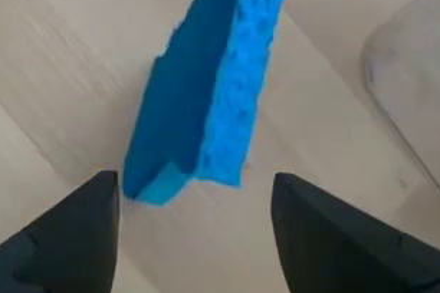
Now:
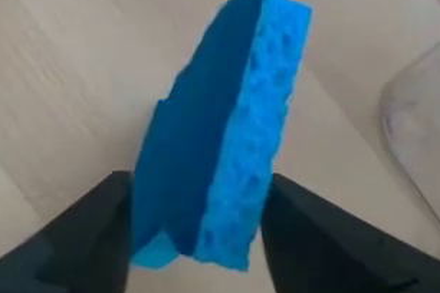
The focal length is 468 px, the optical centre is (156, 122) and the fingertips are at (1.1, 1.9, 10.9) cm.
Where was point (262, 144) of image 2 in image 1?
[248, 82]
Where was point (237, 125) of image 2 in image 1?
[227, 67]
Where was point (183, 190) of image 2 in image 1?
[183, 125]
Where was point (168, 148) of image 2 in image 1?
[163, 90]
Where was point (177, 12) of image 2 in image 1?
out of view
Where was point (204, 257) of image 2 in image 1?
[204, 175]
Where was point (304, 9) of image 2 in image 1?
out of view
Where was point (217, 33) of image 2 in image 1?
out of view
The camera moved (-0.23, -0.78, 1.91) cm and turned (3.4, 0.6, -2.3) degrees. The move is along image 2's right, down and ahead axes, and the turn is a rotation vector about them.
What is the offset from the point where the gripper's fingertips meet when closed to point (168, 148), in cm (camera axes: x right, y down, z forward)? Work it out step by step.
In image 1: (163, 90)
Lens distortion: small
Without the rotation = (163, 90) rotated by (-3.4, -0.6, 2.3) degrees = (159, 118)
Parallax in y = 118 − 148 = -30 px
Pixels from centre = 118 − 122 = -4 px
Depth = (focal length × move down − pixels from centre × move ahead) / parallax = (468 × (-0.78) − (-4) × 1.91) / (-30) = (-365.04 − (-7.64)) / (-30) = -357.4 / (-30) = 11.9 cm
Right of the camera = (x − centre x) × depth / focal length = (168 − 156) × 11.9 / 468 = 0.3 cm
Down from the camera = (y − centre y) × depth / focal length = (148 − 122) × 11.9 / 468 = 0.7 cm
Offset = (right, down, depth) − fingertips = (0.3, 0.7, 11.9) − (1.1, 1.9, 10.9) = (-0.8, -1.2, 1.0) cm
If I closed now, would that point be between the fingertips? maybe
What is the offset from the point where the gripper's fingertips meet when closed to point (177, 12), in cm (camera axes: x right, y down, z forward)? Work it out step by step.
In image 1: out of view, so can't triangulate
Depth ≈ 21.7 cm
Right of the camera = (x − centre x) × depth / focal length = (177 − 156) × 21.7 / 468 = 1.0 cm
Down from the camera = (y − centre y) × depth / focal length = (12 − 122) × 21.7 / 468 = -5.1 cm
Offset = (right, down, depth) − fingertips = (1.0, -5.1, 21.7) − (1.1, 1.9, 10.9) = (-0.1, -7.0, 10.8) cm
If I closed now, would that point be between the fingertips? no
